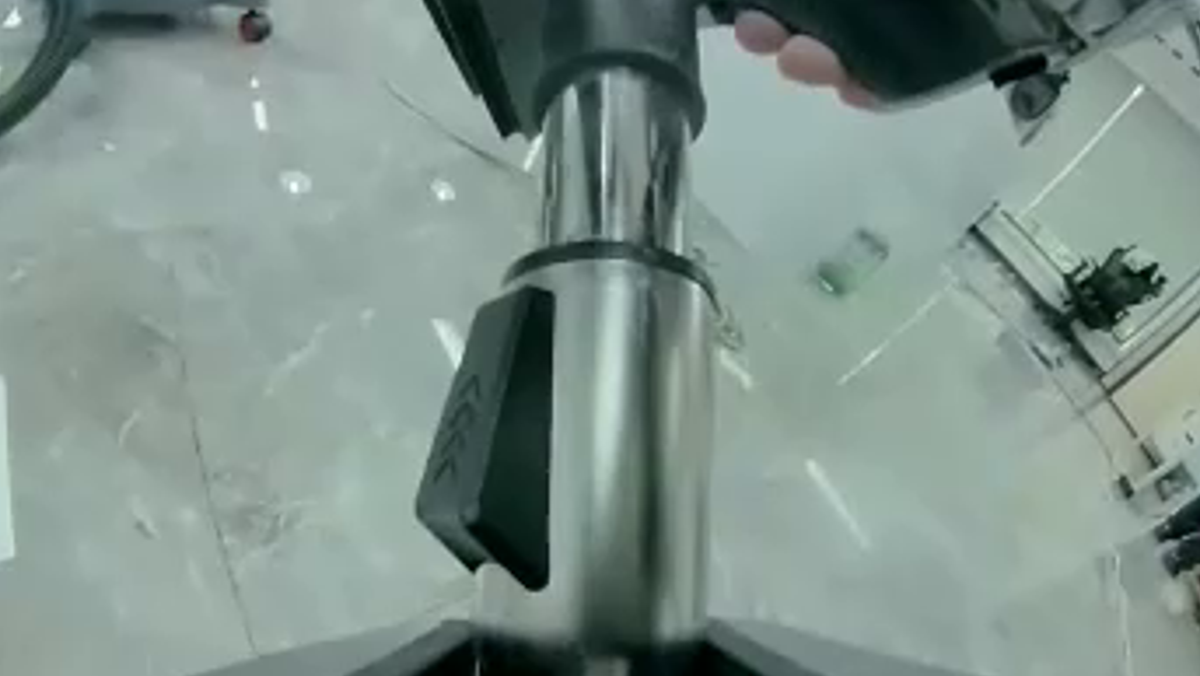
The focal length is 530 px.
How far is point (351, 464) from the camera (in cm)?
36.5
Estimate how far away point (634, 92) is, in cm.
9.4
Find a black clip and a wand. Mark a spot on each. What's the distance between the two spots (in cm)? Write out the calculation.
Black clip: at (502, 446), depth ≈ 9.2 cm
Wand: at (613, 394), depth ≈ 9.5 cm
Difference across the image ≈ 2.2 cm
Depth difference = 9.5 - 9.2 = 0.3 cm
Straight-line distance = √(difference across the image² + depth difference²) = √(2.2² + 0.3²) = 2.2 cm
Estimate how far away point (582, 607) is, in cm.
9.1
